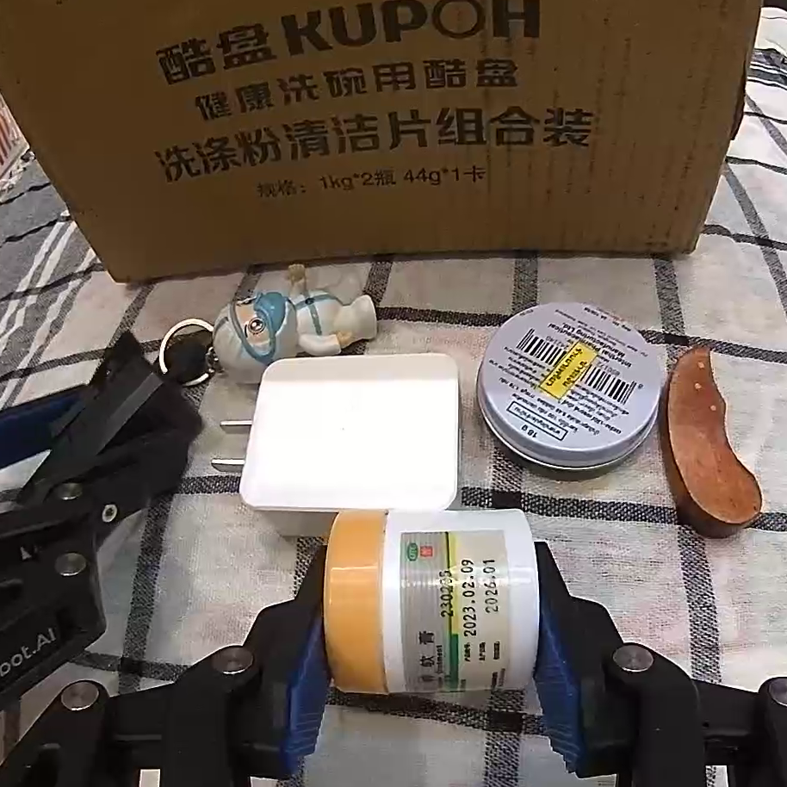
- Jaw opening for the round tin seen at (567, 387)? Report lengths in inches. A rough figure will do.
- 2 in wide.
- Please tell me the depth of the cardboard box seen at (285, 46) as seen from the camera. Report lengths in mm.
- That's 109 mm.
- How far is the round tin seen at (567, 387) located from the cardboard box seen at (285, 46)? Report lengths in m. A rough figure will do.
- Somewhere around 0.12 m.
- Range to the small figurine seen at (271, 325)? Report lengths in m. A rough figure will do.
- The small figurine seen at (271, 325) sits about 0.15 m away.
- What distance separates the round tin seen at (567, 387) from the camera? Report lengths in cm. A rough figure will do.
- That's 13 cm.
